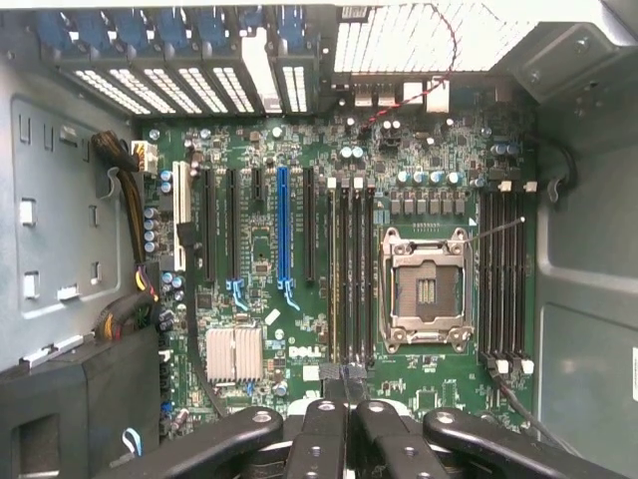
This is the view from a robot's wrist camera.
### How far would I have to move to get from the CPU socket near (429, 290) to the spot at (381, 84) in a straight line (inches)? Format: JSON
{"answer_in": 6.6}

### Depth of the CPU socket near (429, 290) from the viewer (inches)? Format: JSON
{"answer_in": 12.7}

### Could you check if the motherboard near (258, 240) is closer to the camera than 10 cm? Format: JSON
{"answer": false}

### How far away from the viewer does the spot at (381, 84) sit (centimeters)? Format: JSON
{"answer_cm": 30.1}

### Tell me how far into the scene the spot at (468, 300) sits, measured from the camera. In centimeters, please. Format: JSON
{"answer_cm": 32.4}

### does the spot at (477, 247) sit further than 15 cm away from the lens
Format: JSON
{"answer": true}

